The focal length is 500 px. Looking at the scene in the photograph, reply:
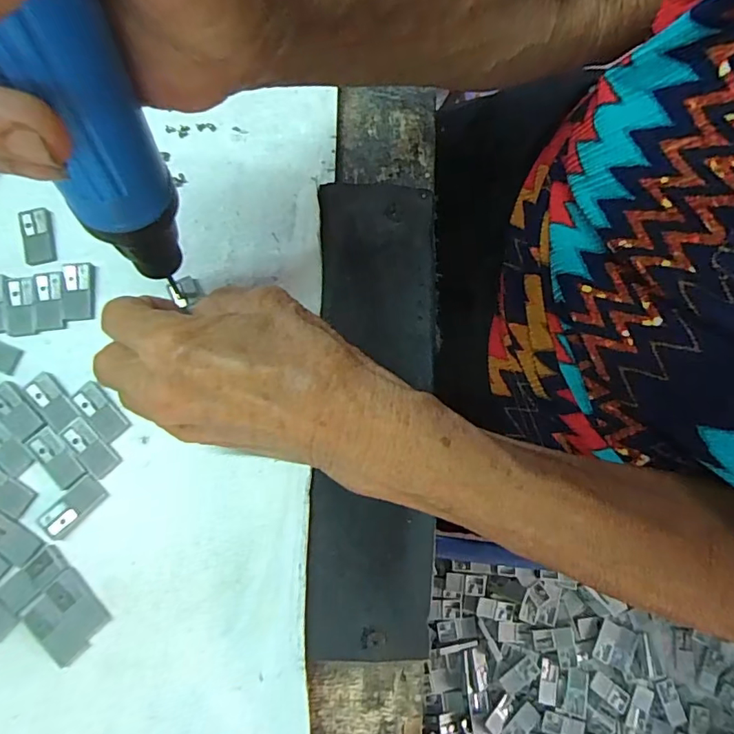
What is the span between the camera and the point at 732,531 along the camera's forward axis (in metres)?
0.188

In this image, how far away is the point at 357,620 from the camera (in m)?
0.202

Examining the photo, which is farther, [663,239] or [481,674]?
[481,674]

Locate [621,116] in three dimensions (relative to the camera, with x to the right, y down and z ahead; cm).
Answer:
(11.6, -11.4, 22.7)

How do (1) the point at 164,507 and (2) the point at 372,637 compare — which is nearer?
(2) the point at 372,637

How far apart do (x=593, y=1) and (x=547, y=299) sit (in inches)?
5.52

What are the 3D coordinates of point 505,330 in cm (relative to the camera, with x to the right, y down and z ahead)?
(9.0, -2.4, 32.2)

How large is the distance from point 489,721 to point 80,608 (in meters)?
0.283

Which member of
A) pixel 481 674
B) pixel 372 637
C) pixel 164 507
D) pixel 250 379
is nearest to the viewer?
pixel 250 379

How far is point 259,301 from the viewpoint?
0.634 ft

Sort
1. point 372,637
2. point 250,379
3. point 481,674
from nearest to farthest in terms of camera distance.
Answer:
point 250,379 → point 372,637 → point 481,674

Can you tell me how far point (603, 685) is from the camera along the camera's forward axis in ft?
1.158

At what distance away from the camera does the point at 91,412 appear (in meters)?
0.227

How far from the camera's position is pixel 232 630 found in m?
0.209

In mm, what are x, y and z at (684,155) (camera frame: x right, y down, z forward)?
(131, -87, 206)

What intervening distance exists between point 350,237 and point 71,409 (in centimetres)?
15.1

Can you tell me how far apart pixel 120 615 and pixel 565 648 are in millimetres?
302

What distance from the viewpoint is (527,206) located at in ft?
1.033

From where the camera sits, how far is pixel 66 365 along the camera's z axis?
0.766ft

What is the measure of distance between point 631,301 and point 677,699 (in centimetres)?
30.6

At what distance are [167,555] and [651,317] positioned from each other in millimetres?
242

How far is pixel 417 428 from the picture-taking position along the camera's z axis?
0.175 m

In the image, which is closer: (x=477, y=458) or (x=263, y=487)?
(x=477, y=458)
